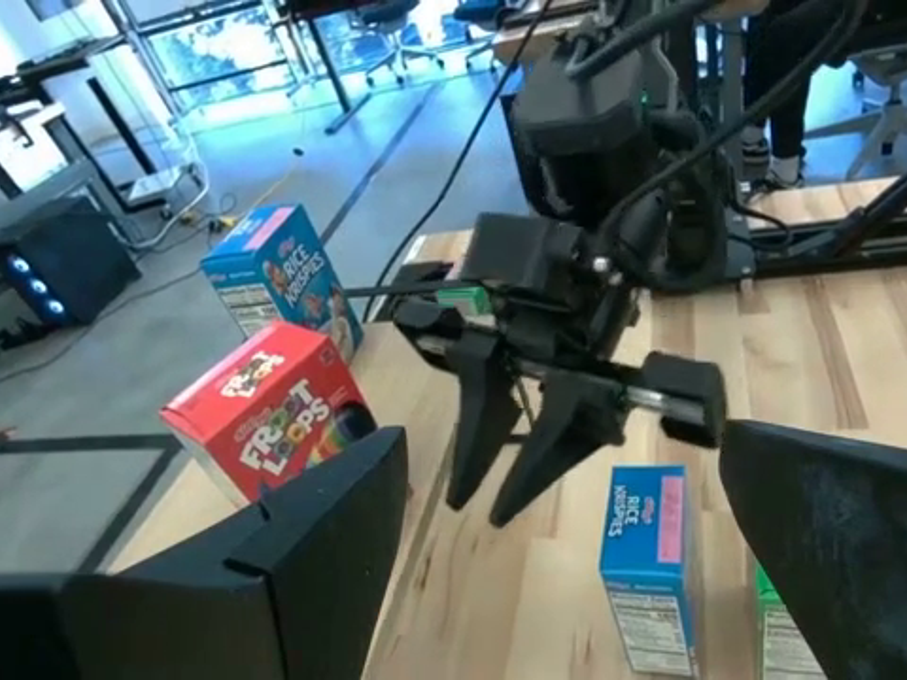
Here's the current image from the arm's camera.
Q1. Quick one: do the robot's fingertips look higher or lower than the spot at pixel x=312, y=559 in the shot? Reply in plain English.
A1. The robot's fingertips are higher in the shot.

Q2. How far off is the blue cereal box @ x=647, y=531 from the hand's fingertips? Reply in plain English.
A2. The distance separating the blue cereal box @ x=647, y=531 from the fingertips is 25.7 cm.

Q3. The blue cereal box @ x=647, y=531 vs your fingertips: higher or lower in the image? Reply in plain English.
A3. The blue cereal box @ x=647, y=531 is lower in the image.

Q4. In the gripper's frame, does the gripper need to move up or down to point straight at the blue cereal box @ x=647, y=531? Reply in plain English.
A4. To aim directly at the blue cereal box @ x=647, y=531, the end effector must shift, in its own frame, down.

